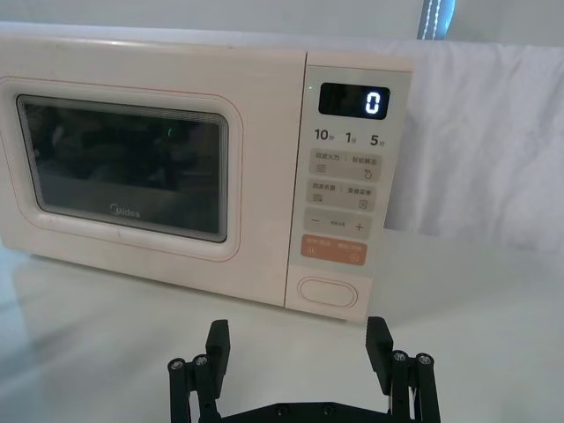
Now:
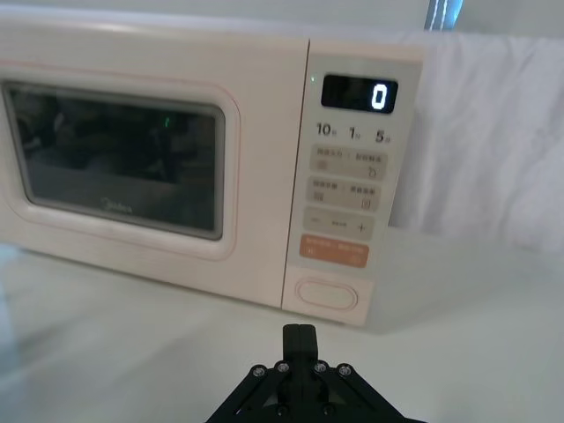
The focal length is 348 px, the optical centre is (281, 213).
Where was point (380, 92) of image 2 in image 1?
[373, 99]
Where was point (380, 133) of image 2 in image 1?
[374, 137]
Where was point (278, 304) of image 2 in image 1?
[281, 303]
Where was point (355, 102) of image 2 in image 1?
[351, 109]
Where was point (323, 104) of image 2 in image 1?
[321, 111]
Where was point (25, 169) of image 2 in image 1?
[37, 178]
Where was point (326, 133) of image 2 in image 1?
[324, 138]
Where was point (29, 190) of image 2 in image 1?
[40, 199]
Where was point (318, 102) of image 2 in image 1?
[316, 109]
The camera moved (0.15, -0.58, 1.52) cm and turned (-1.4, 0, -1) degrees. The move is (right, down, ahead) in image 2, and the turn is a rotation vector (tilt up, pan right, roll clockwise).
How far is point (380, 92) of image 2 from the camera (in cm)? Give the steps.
In image 1: (373, 99)
Lens distortion: small
Corrected for the turn = (373, 99) rotated by (1.4, 0, 1) degrees = (376, 91)
Parallax in x = 376 − 380 = -4 px, too small to triangulate
Depth by eye ≈ 24.7 cm
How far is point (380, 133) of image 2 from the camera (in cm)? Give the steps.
In image 1: (374, 137)
Lens distortion: small
Corrected for the turn = (374, 137) rotated by (1.4, 0, 1) degrees = (376, 130)
Parallax in x = 376 − 380 = -4 px, too small to triangulate
Depth by eye ≈ 25.8 cm
